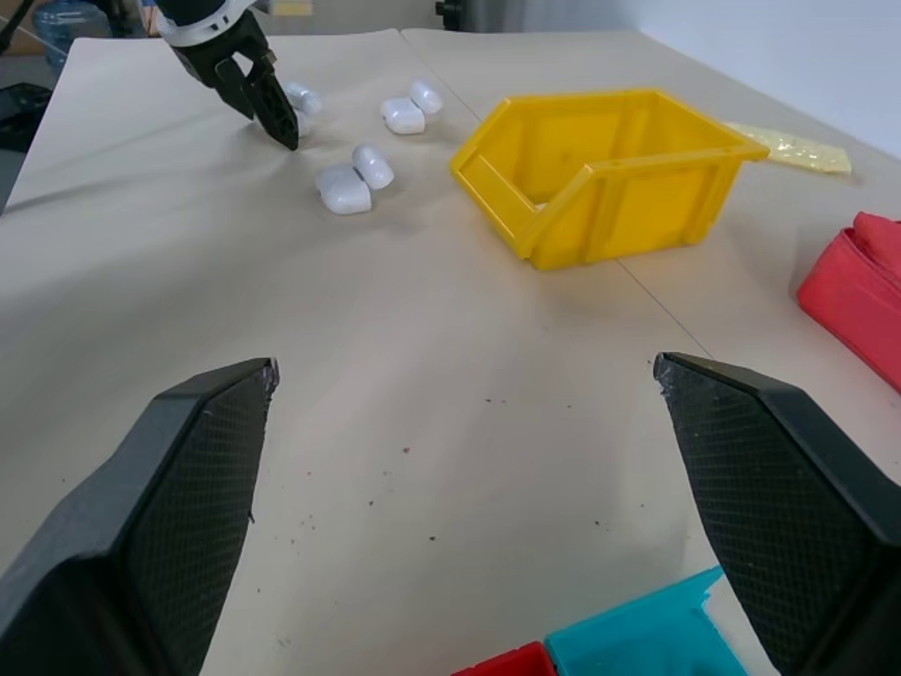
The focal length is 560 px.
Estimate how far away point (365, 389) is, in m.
0.297
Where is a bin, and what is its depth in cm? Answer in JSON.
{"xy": [606, 169], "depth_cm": 33.7}
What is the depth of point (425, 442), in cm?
27.4
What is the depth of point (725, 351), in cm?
34.0
